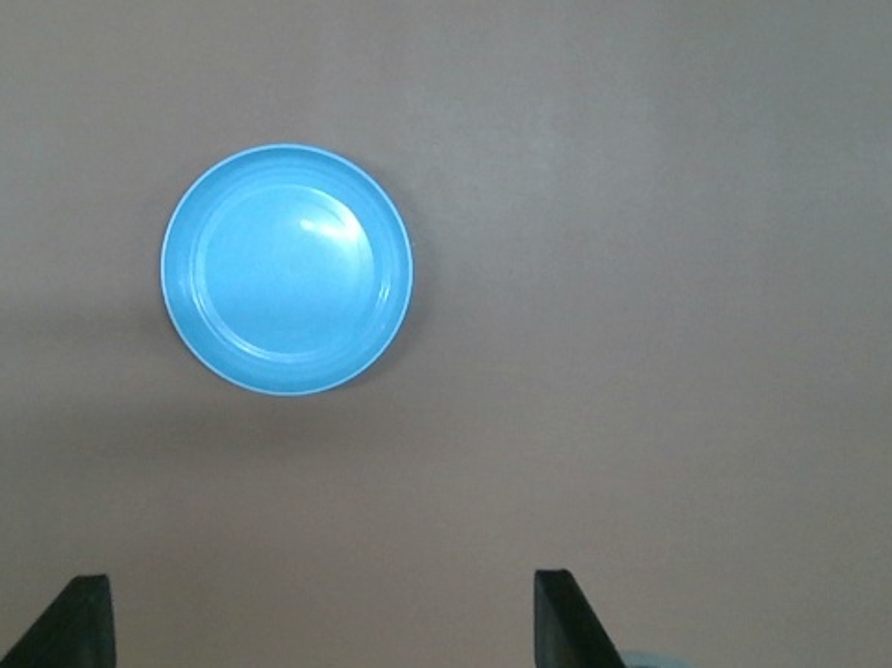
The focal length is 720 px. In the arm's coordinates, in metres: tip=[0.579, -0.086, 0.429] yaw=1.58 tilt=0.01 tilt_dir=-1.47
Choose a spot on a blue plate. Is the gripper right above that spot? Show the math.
Blue plate: at (287, 261)
Spot straight below the gripper: (359, 334)
Gap right in the picture ≈ -0.058 m
Gap up in the picture ≈ 0.060 m
Picture right, in the arm's axes = (cos(yaw), sin(yaw)) = (cos(1.58), sin(1.58)) = (-0.009, 1.000)
Picture up, in the arm's axes = (-sin(yaw), cos(yaw)) = (-1.000, -0.009)
Move = gap right · picture right + gap up · picture up = -0.058 · (-0.009, 1.000) + 0.060 · (-1.000, -0.009) = (-0.059, -0.059) m
New position = tip + move = (0.579, -0.086) + (-0.059, -0.059) = (0.520, -0.145) m
Distance to move = √((-0.059)² + (-0.059)²) = 0.083 m
Lined up (within 0.02 m)? 0.083 ≥ 0.02, so no
